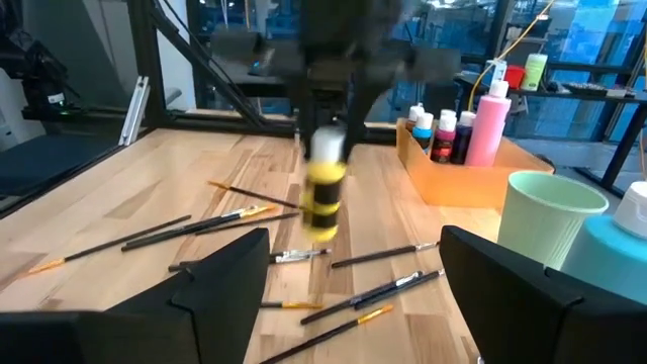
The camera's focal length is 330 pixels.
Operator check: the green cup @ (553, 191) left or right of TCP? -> Right
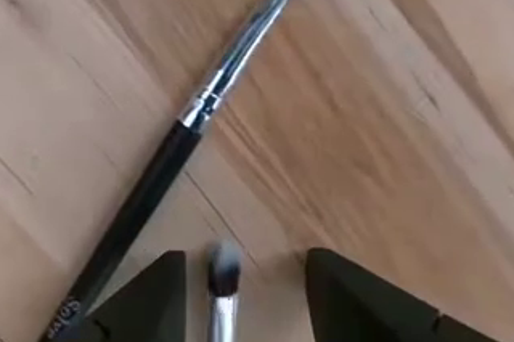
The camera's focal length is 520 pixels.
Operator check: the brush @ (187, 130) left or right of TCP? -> Left
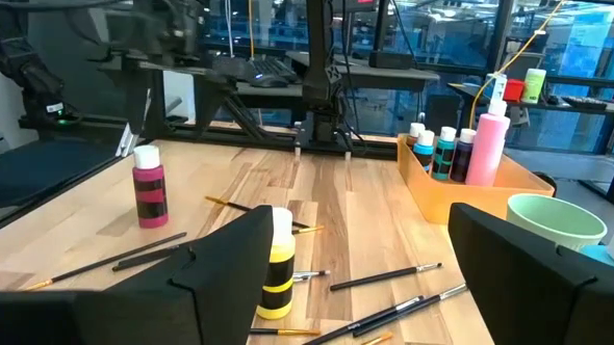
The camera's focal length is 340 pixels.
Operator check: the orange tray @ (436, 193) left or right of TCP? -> Right
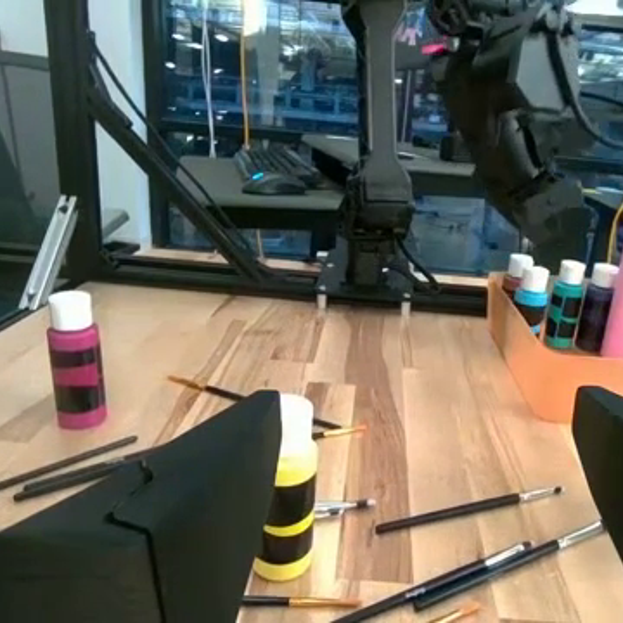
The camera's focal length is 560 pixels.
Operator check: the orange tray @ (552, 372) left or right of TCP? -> Right
